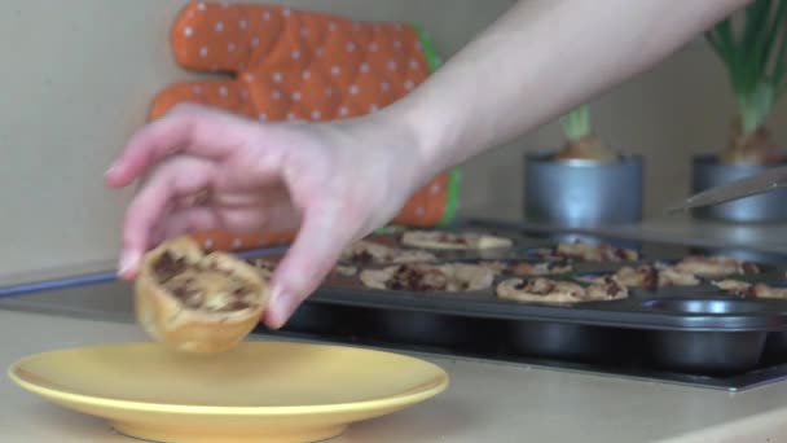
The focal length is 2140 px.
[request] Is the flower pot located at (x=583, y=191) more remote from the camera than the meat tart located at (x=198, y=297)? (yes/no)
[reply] Yes
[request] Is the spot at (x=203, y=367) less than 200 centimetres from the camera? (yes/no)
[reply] Yes
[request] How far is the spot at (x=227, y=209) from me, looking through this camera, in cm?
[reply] 115.6 centimetres from the camera.
